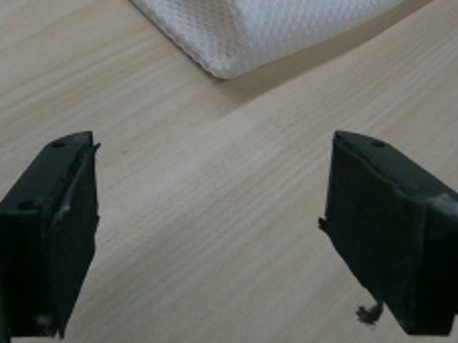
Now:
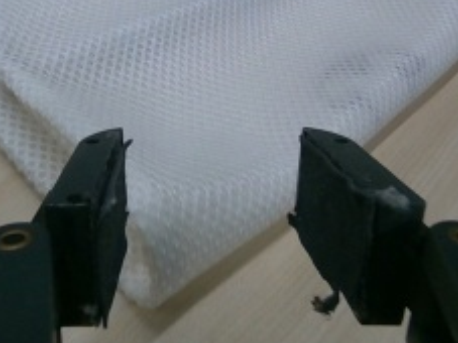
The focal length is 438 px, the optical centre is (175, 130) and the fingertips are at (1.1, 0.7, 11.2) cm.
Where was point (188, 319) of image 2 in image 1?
[261, 101]
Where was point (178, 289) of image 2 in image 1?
[256, 66]
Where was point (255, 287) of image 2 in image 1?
[318, 86]
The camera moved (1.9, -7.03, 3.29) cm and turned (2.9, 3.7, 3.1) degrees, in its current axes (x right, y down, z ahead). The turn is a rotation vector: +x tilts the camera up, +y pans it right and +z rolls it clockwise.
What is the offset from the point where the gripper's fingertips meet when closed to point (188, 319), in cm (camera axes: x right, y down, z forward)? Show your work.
In image 1: (261, 101)
Lens distortion: small
With the camera's turn undone = (261, 101) rotated by (-2.9, -3.7, -3.1) degrees = (231, 120)
Parallax in y = 120 - 319 = -199 px
Pixels from centre = 120 - 130 = -10 px
Depth = (focal length · move down - pixels from centre · move ahead) / parallax = (438 · (-7.03) - (-10) · 3.29) / (-199) = (-3079.14 - (-32.9)) / (-199) = -3046.24 / (-199) = 15.3 cm
Right of the camera = (x - centre x) · depth / focal length = (188 - 175) · 15.3 / 438 = 0.5 cm
Down from the camera = (y - centre y) · depth / focal length = (319 - 130) · 15.3 / 438 = 6.6 cm
From the fingertips = (right, down, depth) - fingertips = (0.5, 6.6, 15.3) - (1.1, 0.7, 11.2) = (-0.6, 5.9, 4.1) cm
Would closing now pinch that exact spot? no
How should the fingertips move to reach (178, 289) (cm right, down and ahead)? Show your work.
In image 1: (256, 66)
Lens distortion: small
With the camera's turn undone = (256, 66) rotated by (-2.9, -3.7, -3.1) degrees = (224, 86)
Parallax in y = 86 - 289 = -203 px
Pixels from centre = 86 - 130 = -44 px
Depth = (focal length · move down - pixels from centre · move ahead) / parallax = (438 · (-7.03) - (-44) · 3.29) / (-203) = (-3079.14 - (-144.76)) / (-203) = -2934.38 / (-203) = 14.5 cm
Right of the camera = (x - centre x) · depth / focal length = (178 - 175) · 14.5 / 438 = 0.1 cm
Down from the camera = (y - centre y) · depth / focal length = (289 - 130) · 14.5 / 438 = 5.3 cm
From the fingertips = (right, down, depth) - fingertips = (0.1, 5.3, 14.5) - (1.1, 0.7, 11.2) = (-1.0, 4.6, 3.3) cm
Would closing now pinch that exact spot? no
